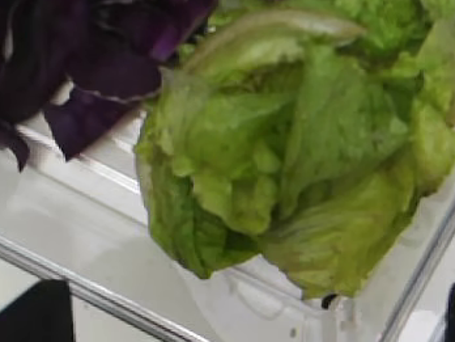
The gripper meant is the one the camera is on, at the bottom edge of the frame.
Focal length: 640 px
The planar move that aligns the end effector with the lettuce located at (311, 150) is 13 millimetres right and 17 millimetres up.
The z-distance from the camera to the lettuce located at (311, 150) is 159 millimetres.
